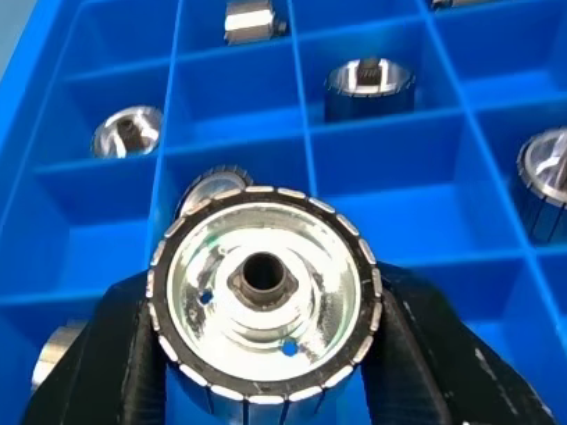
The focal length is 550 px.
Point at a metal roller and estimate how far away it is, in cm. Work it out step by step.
Pixel: (266, 282)
Edge pixels: (178, 218), (343, 382)
Apparent size = √((343 - 178)² + (382 - 218)²) = 233 px
Physical size ≈ 3.8 cm
Depth = focal length × physical size / apparent size = 550 × 3.8 / 233 = 9.0 cm
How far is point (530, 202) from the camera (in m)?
0.161
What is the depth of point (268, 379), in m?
0.082
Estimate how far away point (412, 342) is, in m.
0.074
